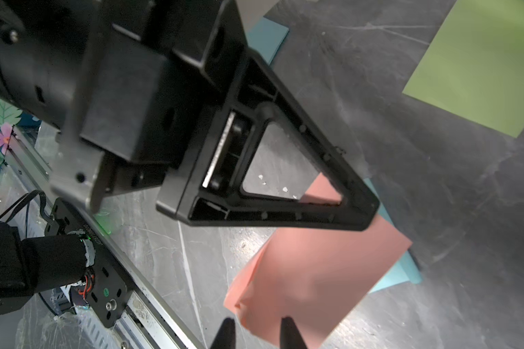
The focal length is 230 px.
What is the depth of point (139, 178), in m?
0.081
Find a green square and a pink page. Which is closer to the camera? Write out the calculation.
Green square: pixel (495, 62), depth ≈ 15.2 cm
Pink page: pixel (312, 272), depth ≈ 10.8 cm
Compare the depths: 10.8 < 15.2
Answer: pink page
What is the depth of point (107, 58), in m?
0.056
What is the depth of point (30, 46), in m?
0.081
